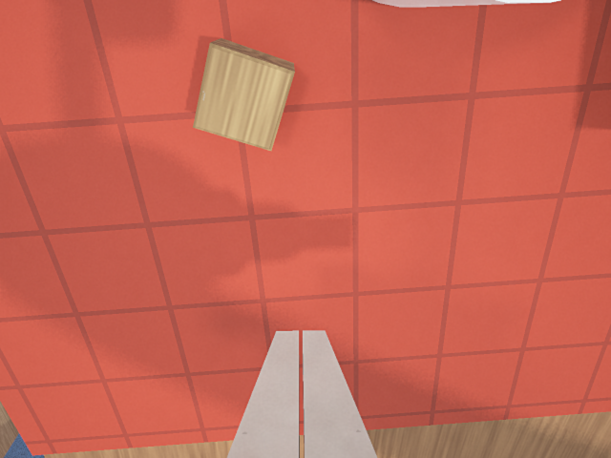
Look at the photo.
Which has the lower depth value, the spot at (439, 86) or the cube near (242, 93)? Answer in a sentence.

Of the cube near (242, 93) and the spot at (439, 86), the one nearer the lens is the cube near (242, 93).

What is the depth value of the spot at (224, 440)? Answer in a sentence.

The distance from the camera to the spot at (224, 440) is 9.5 in.

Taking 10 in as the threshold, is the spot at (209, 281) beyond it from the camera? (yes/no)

No.

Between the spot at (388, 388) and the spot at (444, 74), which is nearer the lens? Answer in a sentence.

Out of the spot at (444, 74) and the spot at (388, 388), closest to the camera is the spot at (444, 74).

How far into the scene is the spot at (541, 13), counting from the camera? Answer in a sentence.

Looking through the camera, the spot at (541, 13) is about 5.6 in away.

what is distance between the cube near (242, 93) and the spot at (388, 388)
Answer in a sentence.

Between the cube near (242, 93) and the spot at (388, 388), the distance is 6.9 in.

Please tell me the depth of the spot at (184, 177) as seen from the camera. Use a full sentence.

The camera's distance to the spot at (184, 177) comes out to 6.5 in.

